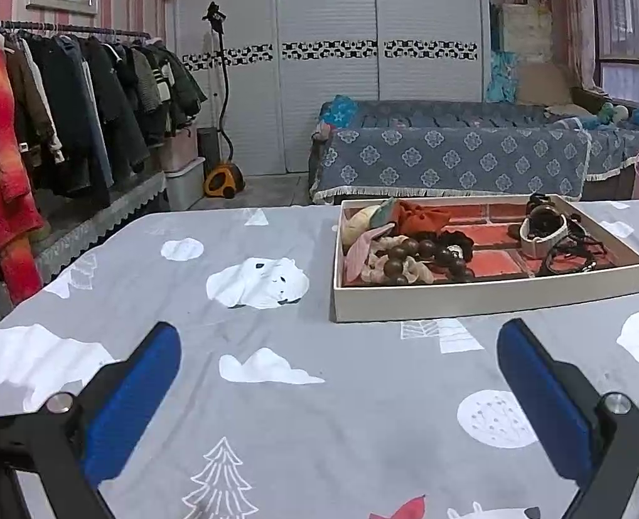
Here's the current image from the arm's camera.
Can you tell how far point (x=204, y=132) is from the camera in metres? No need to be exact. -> 3.2 meters
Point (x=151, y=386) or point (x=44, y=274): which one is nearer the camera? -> Point (x=151, y=386)
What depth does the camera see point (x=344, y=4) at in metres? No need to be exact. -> 3.0 meters
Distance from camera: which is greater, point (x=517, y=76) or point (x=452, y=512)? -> Point (x=517, y=76)
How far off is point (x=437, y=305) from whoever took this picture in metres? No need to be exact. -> 0.3 meters
